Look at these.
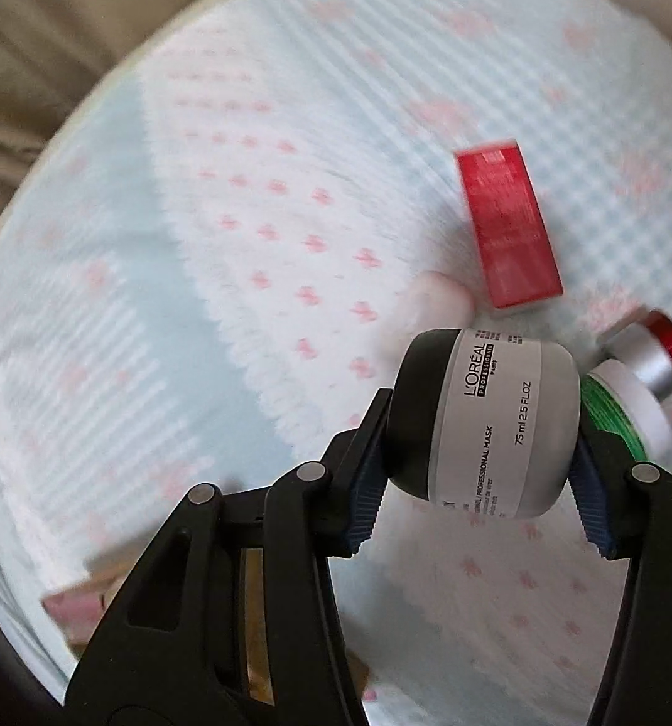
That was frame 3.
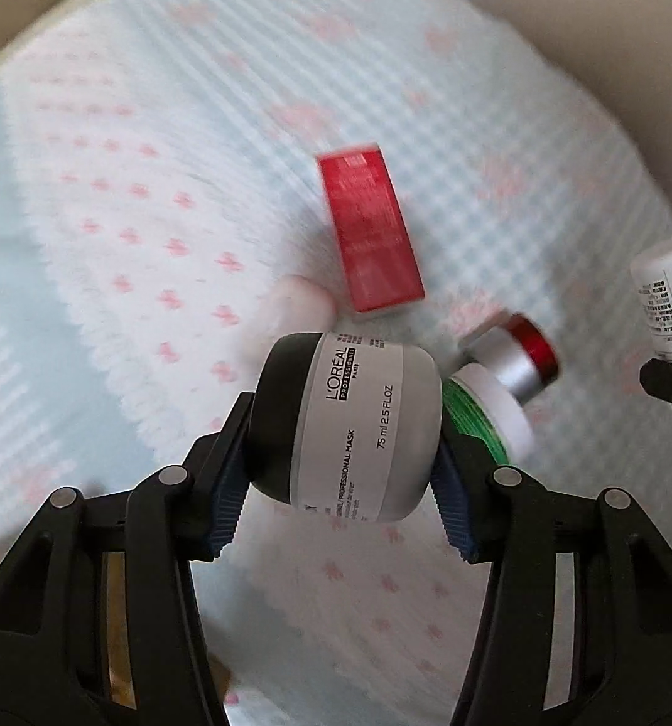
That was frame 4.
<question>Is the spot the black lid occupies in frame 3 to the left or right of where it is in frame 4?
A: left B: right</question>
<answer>B</answer>
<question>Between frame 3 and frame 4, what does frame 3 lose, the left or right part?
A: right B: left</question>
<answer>A</answer>
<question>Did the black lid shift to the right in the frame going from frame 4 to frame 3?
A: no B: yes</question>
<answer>B</answer>
